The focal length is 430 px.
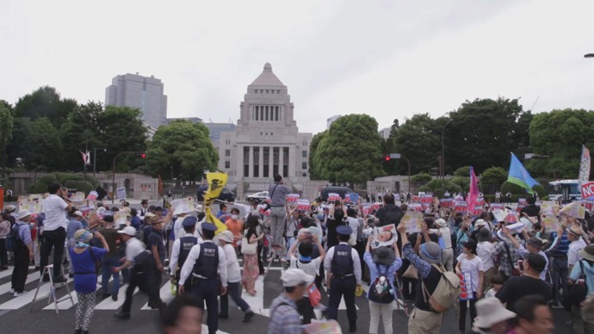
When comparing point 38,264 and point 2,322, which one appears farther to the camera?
point 38,264

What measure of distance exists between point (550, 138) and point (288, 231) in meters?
46.9

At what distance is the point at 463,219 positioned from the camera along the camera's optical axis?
10.4 metres

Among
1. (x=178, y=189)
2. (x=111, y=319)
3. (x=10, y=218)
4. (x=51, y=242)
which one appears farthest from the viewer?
(x=178, y=189)

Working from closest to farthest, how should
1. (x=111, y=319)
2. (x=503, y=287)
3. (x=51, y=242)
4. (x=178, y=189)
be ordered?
(x=503, y=287) → (x=111, y=319) → (x=51, y=242) → (x=178, y=189)

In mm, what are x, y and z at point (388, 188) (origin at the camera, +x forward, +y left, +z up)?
(51094, -10854, -2497)

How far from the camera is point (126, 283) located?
9.57 metres

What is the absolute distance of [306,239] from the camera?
6684 mm

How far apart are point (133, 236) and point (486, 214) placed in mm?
8295

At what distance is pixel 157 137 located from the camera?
59.8 m

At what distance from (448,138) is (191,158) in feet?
113

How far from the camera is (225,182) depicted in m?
7.88

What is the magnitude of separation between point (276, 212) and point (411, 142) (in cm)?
4876

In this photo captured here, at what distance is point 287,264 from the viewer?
938 cm

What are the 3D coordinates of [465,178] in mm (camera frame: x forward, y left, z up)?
(42531, -16586, -1145)

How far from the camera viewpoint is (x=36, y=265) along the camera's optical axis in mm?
11844

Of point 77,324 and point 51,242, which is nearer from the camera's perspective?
point 77,324

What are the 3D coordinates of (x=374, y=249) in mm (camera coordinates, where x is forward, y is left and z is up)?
(6016, -1086, -1146)

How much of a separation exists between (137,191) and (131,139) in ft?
29.4

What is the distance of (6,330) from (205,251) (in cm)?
357

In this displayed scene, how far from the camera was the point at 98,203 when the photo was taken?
47.5 feet

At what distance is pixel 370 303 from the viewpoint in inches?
226

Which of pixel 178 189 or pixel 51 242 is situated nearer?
pixel 51 242
